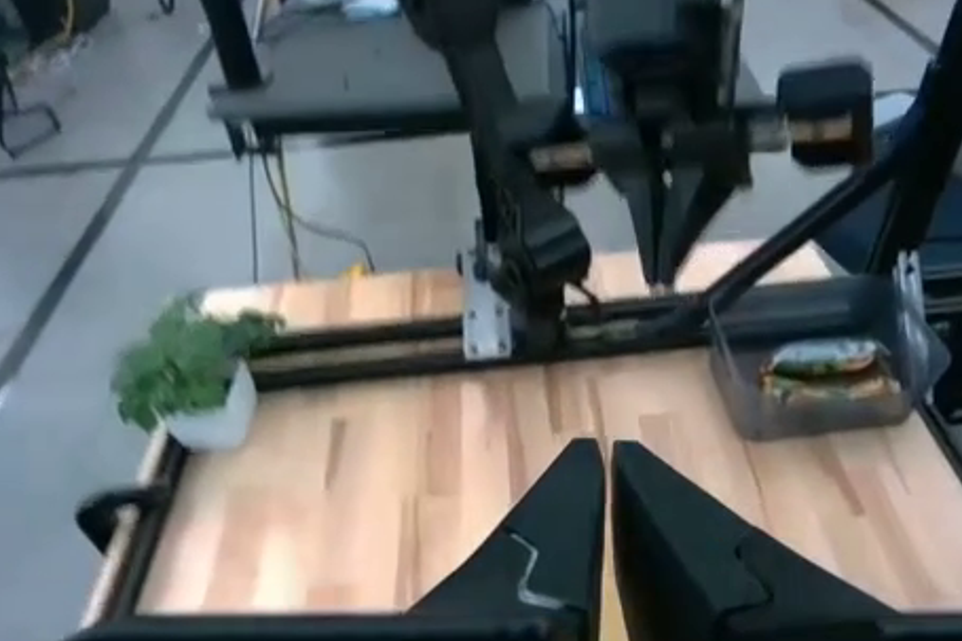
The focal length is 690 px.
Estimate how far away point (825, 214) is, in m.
0.639
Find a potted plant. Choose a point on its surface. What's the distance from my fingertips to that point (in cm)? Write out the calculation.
Where the fingertips would meet: pixel (606, 469), depth ~ 11.0 cm
Potted plant: pixel (182, 383), depth ~ 59.2 cm
Forward = object depth - fingertip depth = 59.2 - 11.0 = 48.2 cm
Right of the fingertips ~ -32.3 cm
Down from the fingertips ~ 1.1 cm
Total distance = sqrt(forward**2 + right**2 + down**2) = sqrt(48.2**2 + (-32.3)**2 + 1.1**2) = 58.0 cm
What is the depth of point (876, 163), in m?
0.611
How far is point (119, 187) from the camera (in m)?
2.649
